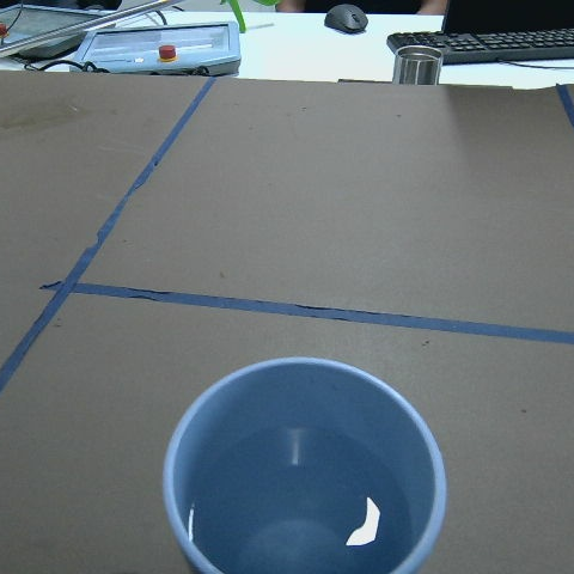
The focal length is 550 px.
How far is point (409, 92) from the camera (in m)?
0.625
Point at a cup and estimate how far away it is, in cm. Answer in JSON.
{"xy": [301, 469], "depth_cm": 20.8}
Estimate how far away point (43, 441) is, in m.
0.285
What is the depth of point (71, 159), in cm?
52.6
